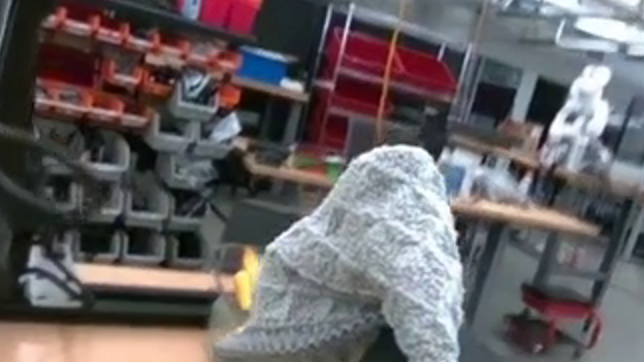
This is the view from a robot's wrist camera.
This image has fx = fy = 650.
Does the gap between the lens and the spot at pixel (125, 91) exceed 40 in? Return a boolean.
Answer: True
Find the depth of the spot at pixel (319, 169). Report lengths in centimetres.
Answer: 257.8 cm.
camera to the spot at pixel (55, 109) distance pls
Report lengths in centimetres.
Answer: 218.2 cm.
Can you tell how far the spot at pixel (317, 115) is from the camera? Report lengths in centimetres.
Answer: 461.2 cm.
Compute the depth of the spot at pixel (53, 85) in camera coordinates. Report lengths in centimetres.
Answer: 222.5 cm.
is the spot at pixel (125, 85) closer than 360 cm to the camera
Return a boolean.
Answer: True
